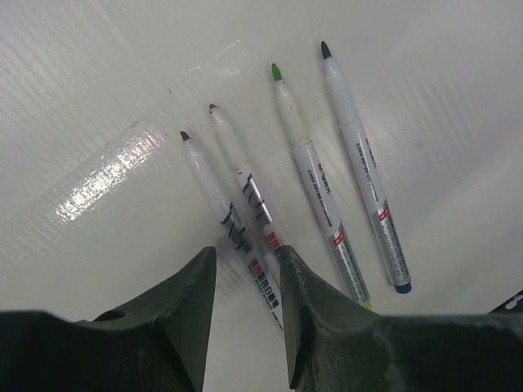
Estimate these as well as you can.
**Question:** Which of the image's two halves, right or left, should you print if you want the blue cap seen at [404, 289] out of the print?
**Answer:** Left.

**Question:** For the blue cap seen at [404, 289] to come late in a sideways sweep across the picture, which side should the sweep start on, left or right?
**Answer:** Left.

